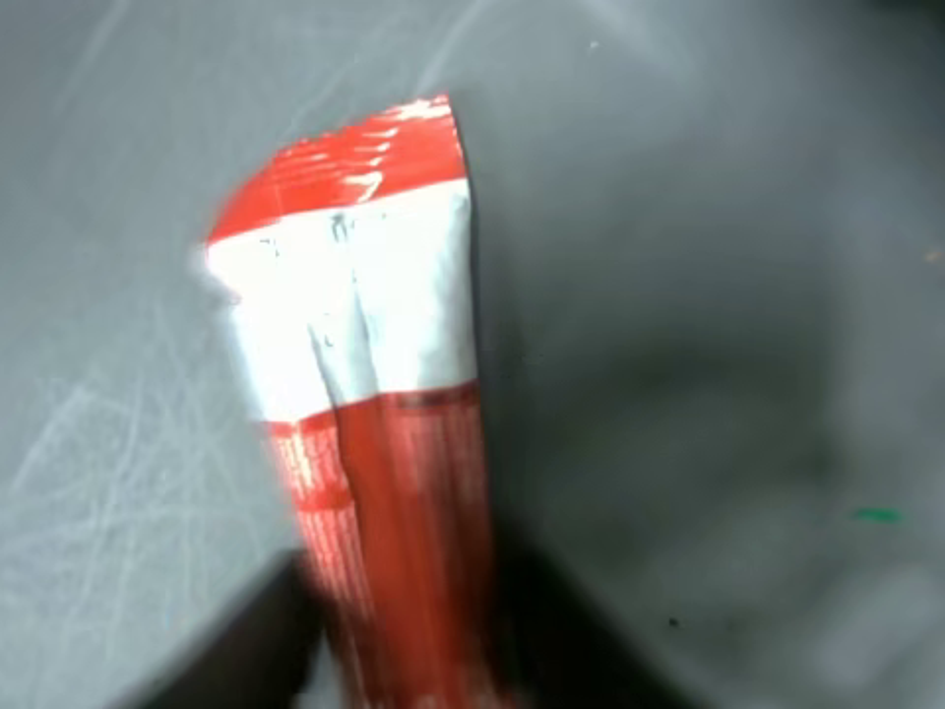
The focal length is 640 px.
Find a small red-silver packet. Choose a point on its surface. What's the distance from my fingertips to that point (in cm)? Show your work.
Where the fingertips would meet: pixel (414, 582), depth ≈ 9.5 cm
Small red-silver packet: pixel (341, 235), depth ≈ 8.1 cm
Ahead = object depth - fingertip depth = 8.1 - 9.5 = -1.4 cm
Right of the fingertips ≈ -0.9 cm
Down from the fingertips ≈ -4.9 cm
Distance = √(ahead² + right² + down²) = √((-1.4)² + (-0.9)² + (-4.9)²) = 5.2 cm
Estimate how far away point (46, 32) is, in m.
0.08
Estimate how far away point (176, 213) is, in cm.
8.6
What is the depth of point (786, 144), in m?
0.08
